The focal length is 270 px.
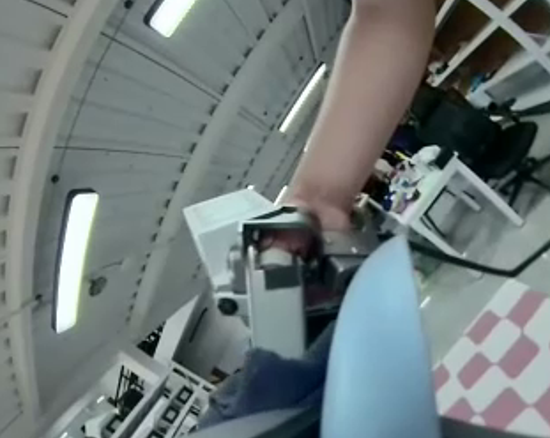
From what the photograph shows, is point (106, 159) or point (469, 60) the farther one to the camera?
point (469, 60)

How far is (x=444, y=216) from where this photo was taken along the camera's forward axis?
110.77 inches

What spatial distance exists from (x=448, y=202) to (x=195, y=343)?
4892 mm

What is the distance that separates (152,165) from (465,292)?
3074mm

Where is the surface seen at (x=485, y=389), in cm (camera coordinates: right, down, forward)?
(41.7, 33.7, 35.7)

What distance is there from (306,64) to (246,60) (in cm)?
154.8

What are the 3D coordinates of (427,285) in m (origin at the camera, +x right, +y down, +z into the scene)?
(1.478, 0.619, 2.266)

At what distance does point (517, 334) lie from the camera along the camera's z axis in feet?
1.222

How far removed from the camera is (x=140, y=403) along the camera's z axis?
224.9cm

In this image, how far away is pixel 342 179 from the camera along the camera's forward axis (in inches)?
10.07

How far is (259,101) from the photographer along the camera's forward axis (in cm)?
371.0

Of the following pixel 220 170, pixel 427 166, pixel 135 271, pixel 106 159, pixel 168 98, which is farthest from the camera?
pixel 220 170

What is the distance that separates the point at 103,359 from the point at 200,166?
8.855ft

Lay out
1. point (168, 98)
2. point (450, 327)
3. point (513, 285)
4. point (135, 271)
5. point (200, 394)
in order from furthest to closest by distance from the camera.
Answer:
point (135, 271) > point (200, 394) > point (168, 98) > point (450, 327) > point (513, 285)

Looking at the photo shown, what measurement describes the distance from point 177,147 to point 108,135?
0.918 metres

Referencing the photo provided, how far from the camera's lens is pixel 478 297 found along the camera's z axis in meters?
1.502

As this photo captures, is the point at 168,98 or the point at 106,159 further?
the point at 168,98

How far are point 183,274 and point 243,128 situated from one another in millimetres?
2456

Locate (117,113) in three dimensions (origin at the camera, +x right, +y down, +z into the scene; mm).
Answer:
(-1218, -829, 1994)

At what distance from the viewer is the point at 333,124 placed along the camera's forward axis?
261 millimetres

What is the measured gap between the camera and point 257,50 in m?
3.009

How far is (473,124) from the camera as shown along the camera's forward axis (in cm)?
179.3

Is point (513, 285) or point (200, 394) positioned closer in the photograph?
point (513, 285)
